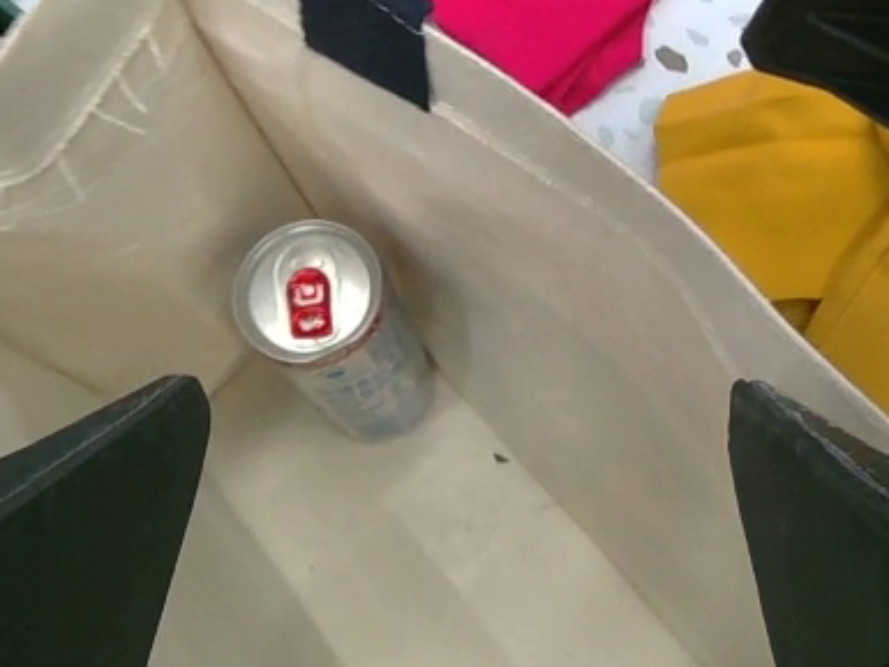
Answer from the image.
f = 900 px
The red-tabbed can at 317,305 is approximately 48 mm in width.
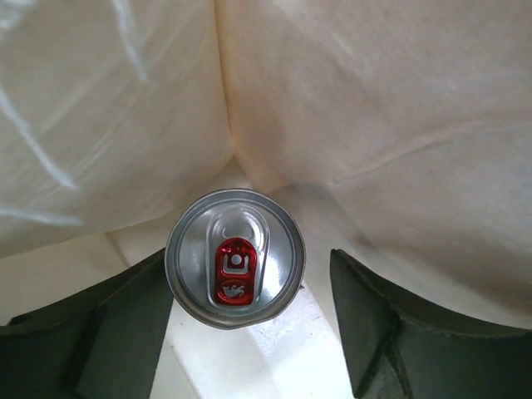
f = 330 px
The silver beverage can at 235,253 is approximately 50 mm in width.
